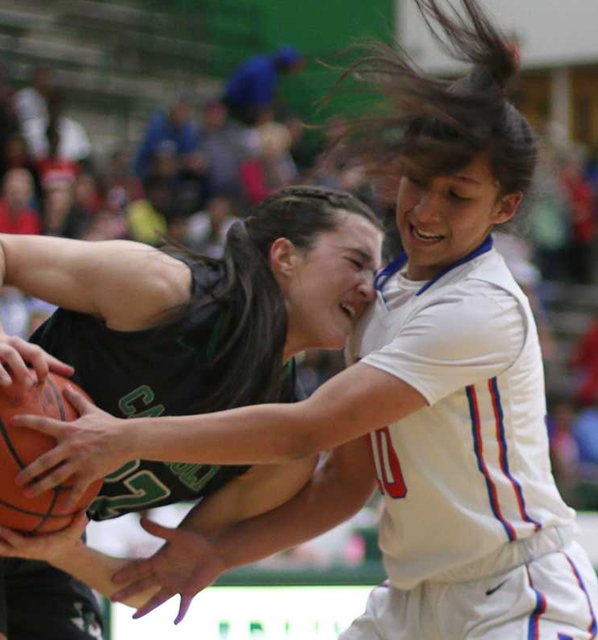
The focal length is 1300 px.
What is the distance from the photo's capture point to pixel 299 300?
10.8ft

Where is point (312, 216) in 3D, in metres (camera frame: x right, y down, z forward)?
(0.04, -0.27, 3.38)

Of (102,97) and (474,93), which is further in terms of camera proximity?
(102,97)

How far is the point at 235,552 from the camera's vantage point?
3369mm

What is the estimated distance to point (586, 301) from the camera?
1310 centimetres

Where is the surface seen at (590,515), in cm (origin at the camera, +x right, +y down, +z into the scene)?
(180, 121, 801)

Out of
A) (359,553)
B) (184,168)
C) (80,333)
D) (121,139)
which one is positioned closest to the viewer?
(80,333)

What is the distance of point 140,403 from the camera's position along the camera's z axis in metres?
3.19

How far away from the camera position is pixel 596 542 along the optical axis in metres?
7.76

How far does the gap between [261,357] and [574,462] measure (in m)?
6.96

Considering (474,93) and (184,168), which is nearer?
(474,93)

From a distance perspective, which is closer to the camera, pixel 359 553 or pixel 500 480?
pixel 500 480

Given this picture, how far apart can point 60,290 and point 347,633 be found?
1.09 m

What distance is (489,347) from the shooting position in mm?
2858

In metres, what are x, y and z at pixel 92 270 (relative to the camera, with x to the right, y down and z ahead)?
(-0.49, -0.12, 3.09)

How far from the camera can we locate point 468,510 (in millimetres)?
2966

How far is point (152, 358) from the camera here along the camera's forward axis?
3160 mm

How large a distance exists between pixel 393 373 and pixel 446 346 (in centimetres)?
13

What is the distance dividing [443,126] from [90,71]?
1066 cm

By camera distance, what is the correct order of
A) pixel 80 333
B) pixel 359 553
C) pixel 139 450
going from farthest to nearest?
pixel 359 553
pixel 80 333
pixel 139 450

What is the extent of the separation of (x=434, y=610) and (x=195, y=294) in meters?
0.95

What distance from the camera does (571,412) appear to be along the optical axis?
10.2 meters

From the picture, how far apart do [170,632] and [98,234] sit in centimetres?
380
